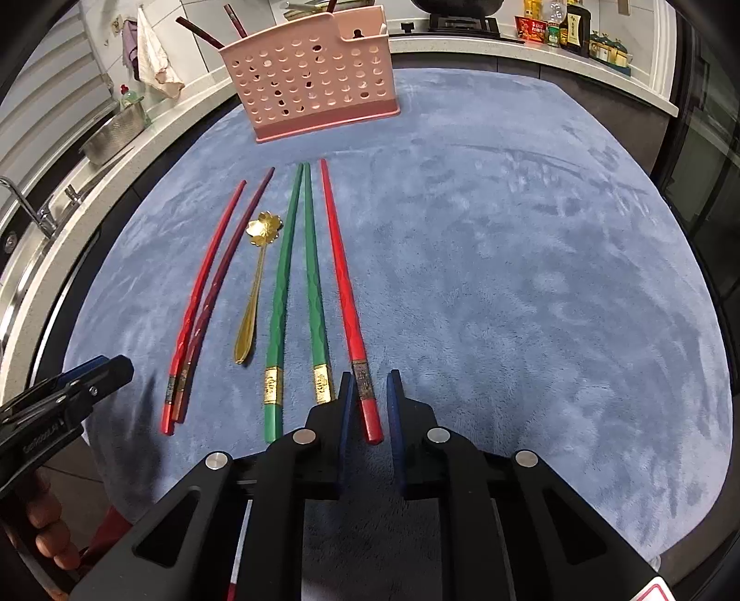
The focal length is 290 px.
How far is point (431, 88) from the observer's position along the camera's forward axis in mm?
324

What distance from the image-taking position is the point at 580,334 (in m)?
0.124

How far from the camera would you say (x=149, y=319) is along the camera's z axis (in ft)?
0.612

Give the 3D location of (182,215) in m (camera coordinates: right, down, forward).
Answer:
(-0.210, -0.106, 0.254)

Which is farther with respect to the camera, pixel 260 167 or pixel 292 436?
pixel 260 167

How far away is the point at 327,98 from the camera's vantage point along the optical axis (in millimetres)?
254

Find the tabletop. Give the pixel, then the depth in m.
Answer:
(509,278), 0.149 m

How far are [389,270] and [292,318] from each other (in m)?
0.062

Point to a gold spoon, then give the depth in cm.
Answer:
(252,301), 17.3 cm

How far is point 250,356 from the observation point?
6.01 inches

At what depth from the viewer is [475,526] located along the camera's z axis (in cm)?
4.5

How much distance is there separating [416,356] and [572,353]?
8.3 cm

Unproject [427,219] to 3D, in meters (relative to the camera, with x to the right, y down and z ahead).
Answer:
(0.037, -0.061, 0.181)

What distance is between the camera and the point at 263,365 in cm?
14.9

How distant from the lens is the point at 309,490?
0.208 feet

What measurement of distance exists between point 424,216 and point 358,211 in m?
0.047

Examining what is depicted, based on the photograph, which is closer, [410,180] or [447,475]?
[447,475]

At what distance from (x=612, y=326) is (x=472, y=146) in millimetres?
196

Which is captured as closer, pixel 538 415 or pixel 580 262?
pixel 538 415

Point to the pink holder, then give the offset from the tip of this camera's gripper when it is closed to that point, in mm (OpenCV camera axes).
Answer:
(310, 79), offset (-68, -288, 101)

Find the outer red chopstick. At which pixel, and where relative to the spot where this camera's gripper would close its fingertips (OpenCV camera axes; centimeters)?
(345, 296), offset (-1.6, -4.5, 3.0)
